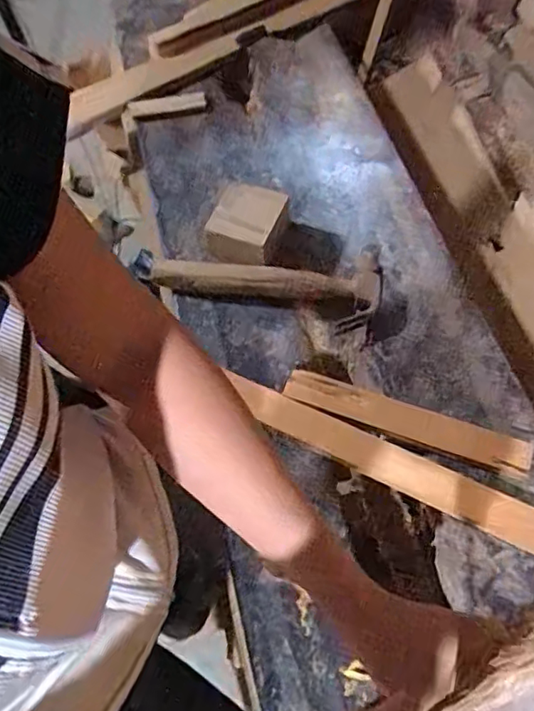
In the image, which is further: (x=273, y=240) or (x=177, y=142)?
(x=177, y=142)

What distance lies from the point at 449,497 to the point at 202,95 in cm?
73.9

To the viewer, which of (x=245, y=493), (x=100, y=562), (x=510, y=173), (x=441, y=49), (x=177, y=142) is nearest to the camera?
(x=100, y=562)

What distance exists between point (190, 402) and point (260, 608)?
319mm

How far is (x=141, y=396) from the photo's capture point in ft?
1.154

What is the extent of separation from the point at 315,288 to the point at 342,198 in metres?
0.186

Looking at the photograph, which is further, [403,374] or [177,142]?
[177,142]

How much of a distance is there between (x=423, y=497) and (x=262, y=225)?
393 mm

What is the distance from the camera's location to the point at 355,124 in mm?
899

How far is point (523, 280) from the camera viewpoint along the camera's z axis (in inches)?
41.94

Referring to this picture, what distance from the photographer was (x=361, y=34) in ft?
4.092

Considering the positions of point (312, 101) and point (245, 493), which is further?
point (312, 101)

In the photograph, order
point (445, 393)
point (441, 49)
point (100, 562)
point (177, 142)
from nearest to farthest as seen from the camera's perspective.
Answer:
point (100, 562), point (445, 393), point (177, 142), point (441, 49)

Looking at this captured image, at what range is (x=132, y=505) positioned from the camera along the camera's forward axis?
385 mm

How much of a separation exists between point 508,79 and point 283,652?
145.5cm

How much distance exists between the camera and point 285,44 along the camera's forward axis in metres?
1.016

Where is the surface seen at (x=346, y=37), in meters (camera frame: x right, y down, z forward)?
(0.188, -0.755, 1.283)

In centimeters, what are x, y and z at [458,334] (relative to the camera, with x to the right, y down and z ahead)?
(24.8, -2.7, 70.2)

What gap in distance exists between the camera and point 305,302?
732 mm

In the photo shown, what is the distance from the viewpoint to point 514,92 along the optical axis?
4.542 feet

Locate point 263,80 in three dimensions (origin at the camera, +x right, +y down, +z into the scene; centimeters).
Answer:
(-0.5, -50.1, 99.5)

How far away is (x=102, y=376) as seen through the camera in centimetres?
35.3

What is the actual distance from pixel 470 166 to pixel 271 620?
1064mm
